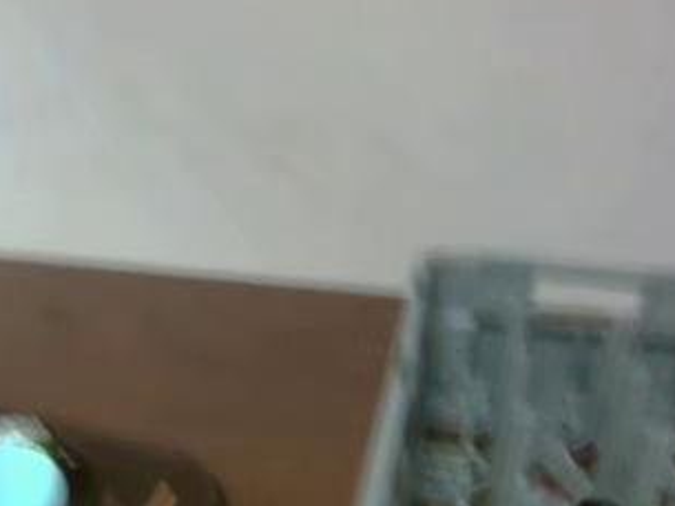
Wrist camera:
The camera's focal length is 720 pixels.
Roughly how far is the spot at pixel 583,113 from the spot at pixel 260,1 in the actual scene? Answer: roughly 25.6 cm
Distance between the spot at pixel 195,169 and the spot at pixel 266,36 please Answer: roughly 12.9 cm
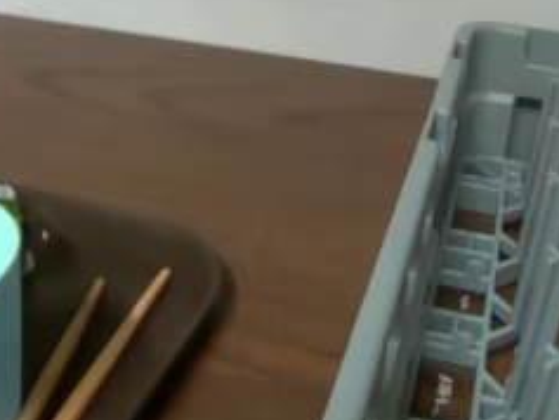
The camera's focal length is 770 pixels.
Roughly how far is the spot at pixel 378,67 from the spot at pixel 354,43 in the actual scene? Answer: roughly 2.7 cm
Distance between the spot at pixel 300,128 and the spot at pixel 232,265 please Answer: roughly 15.5 cm
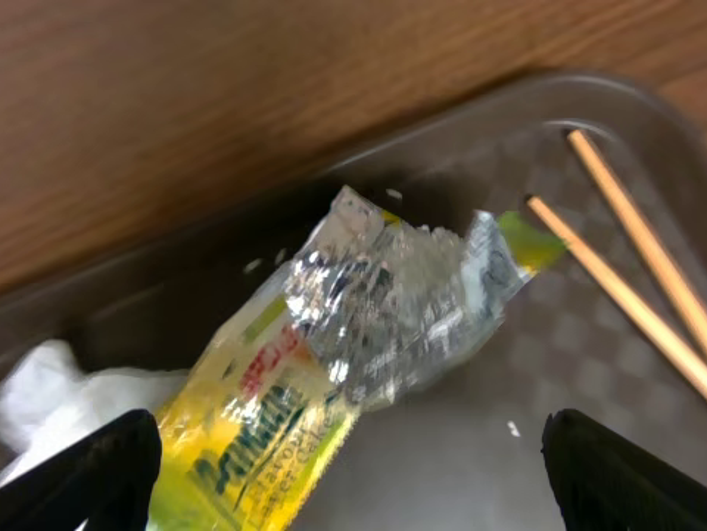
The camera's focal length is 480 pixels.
Roughly how far is the spot at pixel 681,157 from the spot at pixel 427,342 in the actual scene? Answer: roughly 13.2 cm
Distance between the spot at pixel 452,323 and the spot at pixel 447,236 please Answer: roughly 4.1 cm
